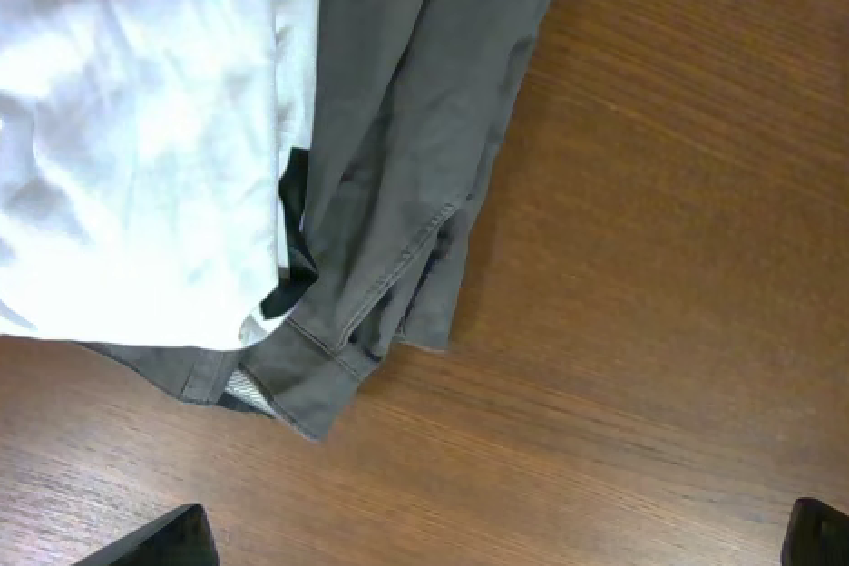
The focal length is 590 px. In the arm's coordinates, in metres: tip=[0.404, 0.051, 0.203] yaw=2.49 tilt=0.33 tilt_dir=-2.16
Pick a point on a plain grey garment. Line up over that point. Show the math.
Plain grey garment: at (423, 60)
Spot straight below the gripper: (511, 339)
Error right in the image ~ -0.038 m
Error up in the image ~ 0.123 m
Image right, in the arm's axes = (cos(yaw), sin(yaw)) = (cos(2.49), sin(2.49)) = (-0.795, 0.606)
Image up, in the arm's axes = (-sin(yaw), cos(yaw)) = (-0.606, -0.795)
Move = error right * image right + error up * image up = -0.038 * (-0.795, 0.606) + 0.123 * (-0.606, -0.795) = (-0.044, -0.121) m
Goal = tip + move = (0.404, 0.051) + (-0.044, -0.121) = (0.360, -0.070) m
Distance to move = sqrt((-0.044)**2 + (-0.121)**2) = 0.129 m
Lined up already (within 0.02 m)? 0.129 >= 0.02, so no
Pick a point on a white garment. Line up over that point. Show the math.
White garment: at (117, 107)
Spot straight below the gripper: (511, 339)
Error right in the image ~ -0.137 m
Error up in the image ~ 0.093 m
Image right, in the arm's axes = (cos(yaw), sin(yaw)) = (cos(2.49), sin(2.49)) = (-0.795, 0.606)
Image up, in the arm's axes = (-sin(yaw), cos(yaw)) = (-0.606, -0.795)
Move = error right * image right + error up * image up = -0.137 * (-0.795, 0.606) + 0.093 * (-0.606, -0.795) = (0.053, -0.157) m
Goal = tip + move = (0.404, 0.051) + (0.053, -0.157) = (0.457, -0.106) m
Distance to move = sqrt(0.053**2 + (-0.157)**2) = 0.166 m
Lined up already (within 0.02 m)? 0.166 >= 0.02, so no
